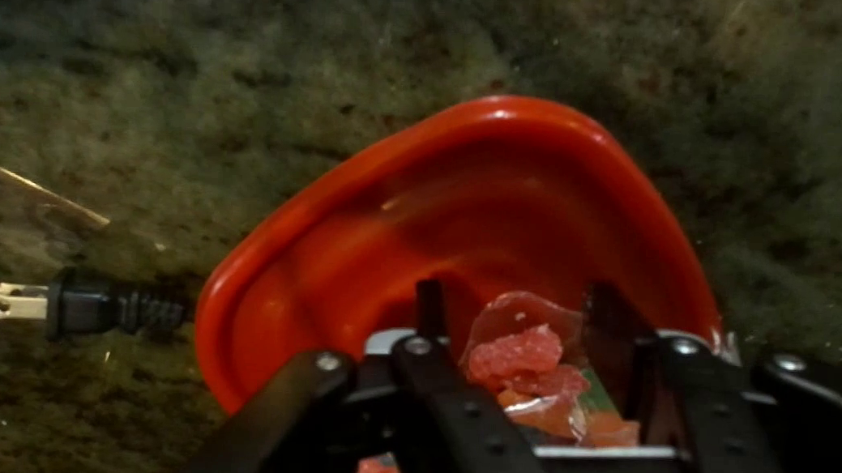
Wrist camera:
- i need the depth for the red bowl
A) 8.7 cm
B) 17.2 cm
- B
